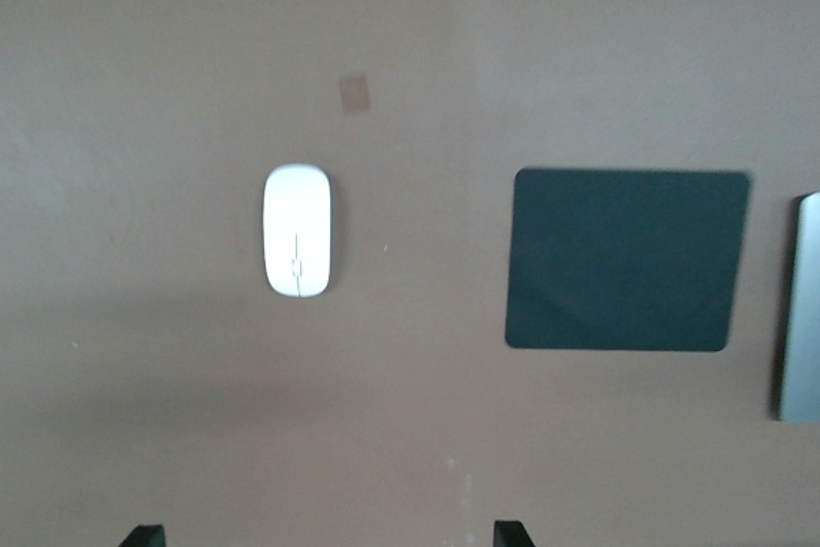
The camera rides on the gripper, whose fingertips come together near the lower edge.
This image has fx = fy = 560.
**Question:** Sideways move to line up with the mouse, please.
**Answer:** Maybe 0.049 metres left.

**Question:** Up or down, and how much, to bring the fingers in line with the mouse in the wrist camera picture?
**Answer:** Move 0.113 metres up.

